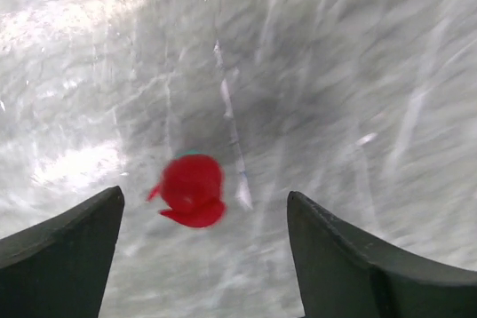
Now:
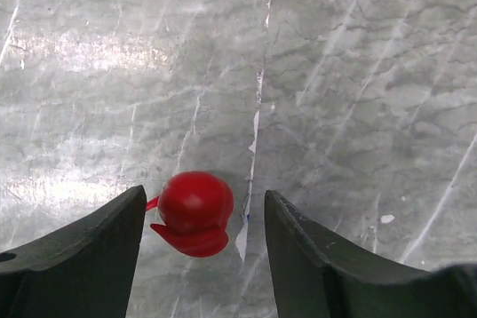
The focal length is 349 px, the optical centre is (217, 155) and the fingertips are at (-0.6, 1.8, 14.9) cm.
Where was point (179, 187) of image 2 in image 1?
[172, 177]
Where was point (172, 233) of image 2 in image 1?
[179, 214]
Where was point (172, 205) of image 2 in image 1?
[171, 194]
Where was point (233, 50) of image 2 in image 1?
[183, 31]
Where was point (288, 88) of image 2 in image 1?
[245, 49]
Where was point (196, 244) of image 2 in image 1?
[201, 219]
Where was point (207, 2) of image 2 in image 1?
out of view
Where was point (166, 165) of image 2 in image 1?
[159, 152]
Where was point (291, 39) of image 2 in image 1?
[235, 2]
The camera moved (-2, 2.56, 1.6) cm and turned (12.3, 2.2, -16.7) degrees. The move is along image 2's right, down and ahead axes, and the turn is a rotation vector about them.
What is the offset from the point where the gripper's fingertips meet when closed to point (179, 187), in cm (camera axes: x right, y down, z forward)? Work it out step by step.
In image 1: (172, 177)
Lens distortion: small
With the camera's turn undone = (172, 177) rotated by (-12.3, -2.2, 16.7) degrees = (141, 237)
Parallax in y = 237 − 187 = 50 px
Pixels from centre = 237 − 155 = 82 px
Depth = (focal length × move down − pixels from centre × move ahead) ÷ parallax = (349 × 2.56 − 82 × 1.6) ÷ 50 = (893.44 − 131.2) ÷ 50 = 762.24 ÷ 50 = 15.2 cm
Right of the camera = (x − centre x) × depth ÷ focal length = (179 − 217) × 15.2 ÷ 349 = -1.7 cm
Down from the camera = (y − centre y) × depth ÷ focal length = (187 − 155) × 15.2 ÷ 349 = 1.4 cm
From the fingertips = (right, down, depth) − fingertips = (-1.7, 1.4, 15.2) − (-0.6, 1.8, 14.9) = (-1.1, -0.4, 0.3) cm
If I closed now, would that point be between the fingertips? yes
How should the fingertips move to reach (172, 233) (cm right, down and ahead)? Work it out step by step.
In image 1: (179, 214)
Lens distortion: small
With the camera's turn undone = (179, 214) rotated by (-12.3, -2.2, 16.7) degrees = (135, 278)
Parallax in y = 278 − 233 = 45 px
Pixels from centre = 278 − 155 = 123 px
Depth = (focal length × move down − pixels from centre × move ahead) ÷ parallax = (349 × 2.56 − 123 × 1.6) ÷ 45 = (893.44 − 196.8) ÷ 45 = 696.64 ÷ 45 = 15.5 cm
Right of the camera = (x − centre x) × depth ÷ focal length = (172 − 217) × 15.5 ÷ 349 = -2.0 cm
Down from the camera = (y − centre y) × depth ÷ focal length = (233 − 155) × 15.5 ÷ 349 = 3.5 cm
From the fingertips = (right, down, depth) − fingertips = (-2.0, 3.5, 15.5) − (-0.6, 1.8, 14.9) = (-1.4, 1.7, 0.6) cm
If I closed now, would that point be between the fingertips? maybe
